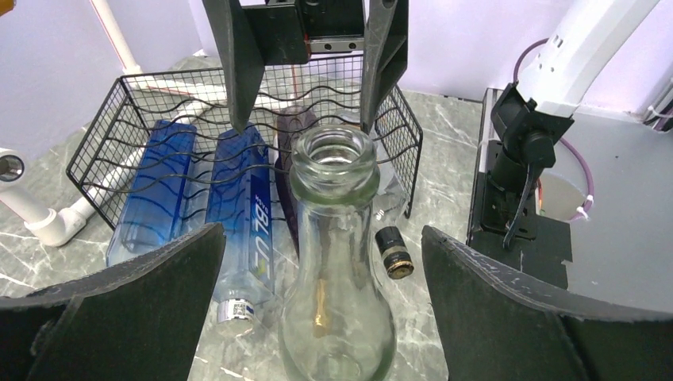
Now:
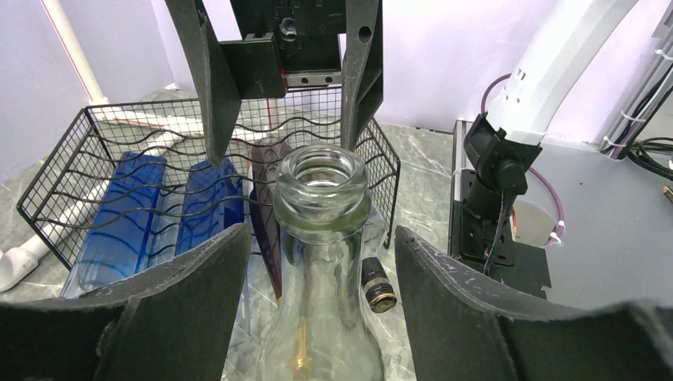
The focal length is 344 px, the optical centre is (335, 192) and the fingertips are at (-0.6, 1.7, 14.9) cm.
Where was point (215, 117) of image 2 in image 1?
[238, 84]
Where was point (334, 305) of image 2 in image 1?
[349, 269]
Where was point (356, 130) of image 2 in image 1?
[377, 100]
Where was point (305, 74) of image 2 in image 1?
[329, 39]
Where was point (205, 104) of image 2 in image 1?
[229, 71]
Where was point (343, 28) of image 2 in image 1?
out of view
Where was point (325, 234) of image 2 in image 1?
[339, 208]
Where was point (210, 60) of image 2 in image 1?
[233, 26]
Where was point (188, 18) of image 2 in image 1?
out of view
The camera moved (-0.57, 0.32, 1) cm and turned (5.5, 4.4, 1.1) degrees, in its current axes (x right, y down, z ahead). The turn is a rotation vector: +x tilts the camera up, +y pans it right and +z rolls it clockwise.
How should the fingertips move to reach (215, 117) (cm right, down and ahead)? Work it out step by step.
In image 1: (238, 84)
Lens distortion: small
Without the rotation = (238, 84) rotated by (-5.5, -4.4, -1.1) degrees = (210, 119)
Disparity in x = 210 − 215 = -5 px, too small to triangulate
Estimated depth ≈ 23.4 cm
Right of the camera = (x − centre x) × depth / focal length = (215 − 335) × 23.4 / 344 = -8.2 cm
Down from the camera = (y − centre y) × depth / focal length = (117 − 192) × 23.4 / 344 = -5.1 cm
From the fingertips = (right, down, depth) − fingertips = (-8.2, -5.1, 23.4) − (-0.6, 1.7, 14.9) = (-7.6, -6.8, 8.5) cm
Would closing now pinch that exact spot? no
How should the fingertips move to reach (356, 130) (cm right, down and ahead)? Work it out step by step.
In image 1: (377, 100)
Lens distortion: small
Without the rotation = (377, 100) rotated by (-5.5, -4.4, -1.1) degrees = (348, 135)
Disparity in x = 348 − 356 = -8 px, too small to triangulate
Estimated depth ≈ 22.1 cm
Right of the camera = (x − centre x) × depth / focal length = (356 − 335) × 22.1 / 344 = 1.3 cm
Down from the camera = (y − centre y) × depth / focal length = (130 − 192) × 22.1 / 344 = -4.0 cm
From the fingertips = (right, down, depth) − fingertips = (1.3, -4.0, 22.1) − (-0.6, 1.7, 14.9) = (1.9, -5.7, 7.2) cm
Would closing now pinch that exact spot? no
